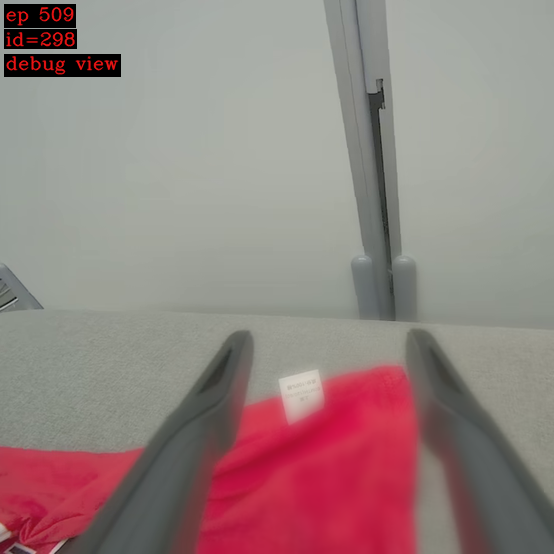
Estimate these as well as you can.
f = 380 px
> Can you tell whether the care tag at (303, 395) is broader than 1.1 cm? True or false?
true
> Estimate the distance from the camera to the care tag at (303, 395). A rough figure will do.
The care tag at (303, 395) sits about 24 cm away.
